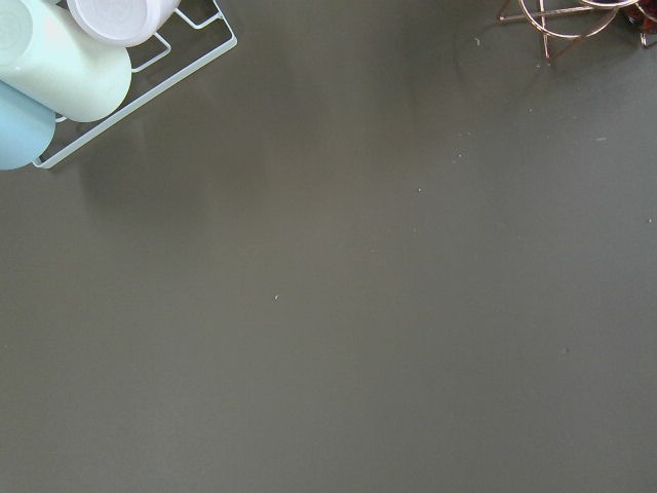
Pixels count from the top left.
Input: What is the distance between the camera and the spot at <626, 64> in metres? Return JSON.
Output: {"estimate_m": 0.436}
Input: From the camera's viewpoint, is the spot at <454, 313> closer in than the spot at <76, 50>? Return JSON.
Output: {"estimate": false}
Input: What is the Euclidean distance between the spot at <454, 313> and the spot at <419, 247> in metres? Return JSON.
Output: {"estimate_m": 0.071}
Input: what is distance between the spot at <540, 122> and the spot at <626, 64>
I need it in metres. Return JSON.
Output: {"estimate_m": 0.094}
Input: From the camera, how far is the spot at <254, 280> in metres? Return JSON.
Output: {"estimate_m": 0.462}
